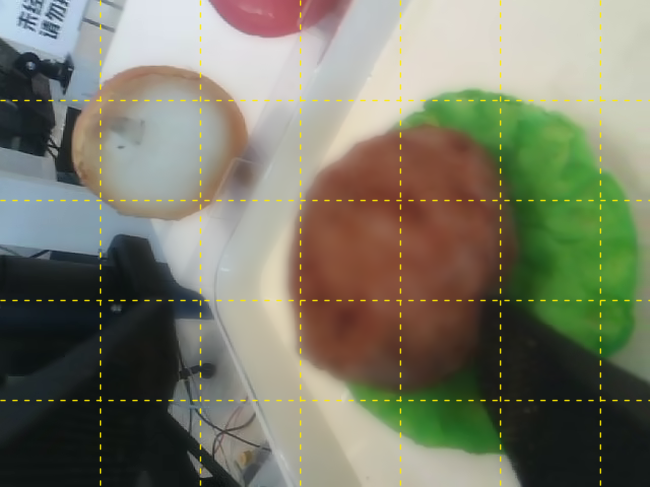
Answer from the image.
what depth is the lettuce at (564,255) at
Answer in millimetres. 140 mm
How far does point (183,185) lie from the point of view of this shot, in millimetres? 301 mm
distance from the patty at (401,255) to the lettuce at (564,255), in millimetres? 46 mm
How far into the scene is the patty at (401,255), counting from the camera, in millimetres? 136 mm
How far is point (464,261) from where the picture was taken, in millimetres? 131 mm
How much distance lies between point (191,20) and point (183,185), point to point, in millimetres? 208 mm
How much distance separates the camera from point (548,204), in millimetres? 146 mm
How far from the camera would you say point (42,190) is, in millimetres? 814 mm
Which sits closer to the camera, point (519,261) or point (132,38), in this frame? point (519,261)
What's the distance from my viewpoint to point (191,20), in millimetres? 436 mm
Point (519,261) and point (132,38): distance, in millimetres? 532 mm
